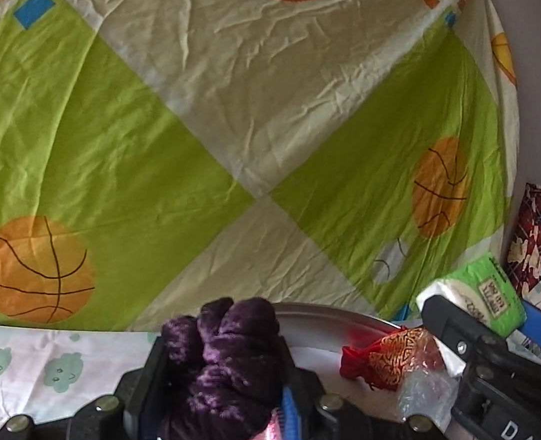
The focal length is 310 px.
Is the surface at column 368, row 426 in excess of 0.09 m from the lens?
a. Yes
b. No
b
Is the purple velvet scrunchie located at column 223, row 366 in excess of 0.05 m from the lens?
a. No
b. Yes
b
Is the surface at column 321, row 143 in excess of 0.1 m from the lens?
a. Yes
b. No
a
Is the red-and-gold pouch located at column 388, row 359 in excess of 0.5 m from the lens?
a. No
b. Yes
a
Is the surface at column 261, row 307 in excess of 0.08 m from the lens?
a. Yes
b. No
a
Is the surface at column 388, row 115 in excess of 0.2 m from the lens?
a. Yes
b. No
a
